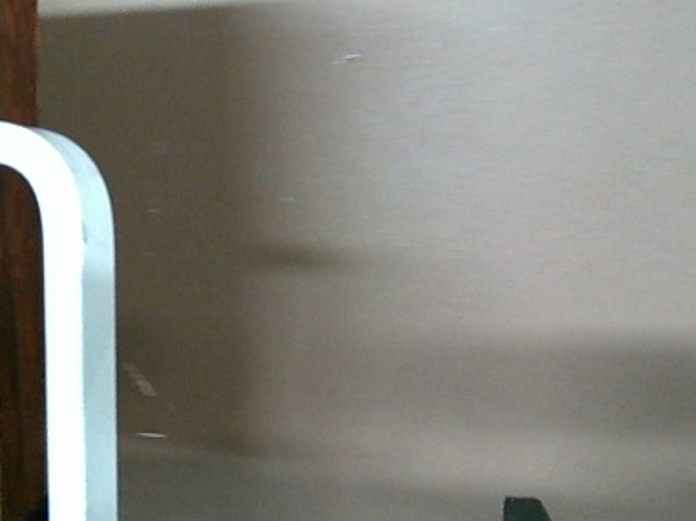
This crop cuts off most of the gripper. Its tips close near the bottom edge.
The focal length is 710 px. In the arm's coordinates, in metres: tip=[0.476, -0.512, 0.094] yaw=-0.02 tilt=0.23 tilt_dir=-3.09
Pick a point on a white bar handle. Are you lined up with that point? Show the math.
White bar handle: at (57, 169)
Spot straight below the gripper: (376, 385)
Gap right in the image ≈ -0.027 m
Gap up in the image ≈ 0.080 m
Image right, in the arm's axes = (cos(yaw), sin(yaw)) = (cos(-0.02), sin(-0.02)) = (1.000, -0.020)
Image up, in the arm's axes = (-sin(yaw), cos(yaw)) = (0.020, 1.000)
Move = gap right × image right + gap up × image up = -0.027 × (1.000, -0.020) + 0.080 × (0.020, 1.000) = (-0.025, 0.081) m
New position = tip + move = (0.476, -0.512) + (-0.025, 0.081) = (0.451, -0.431) m
Distance to move = √((-0.025)² + 0.081²) = 0.085 m
Lined up (within 0.02 m)? 0.085 ≥ 0.02, so no
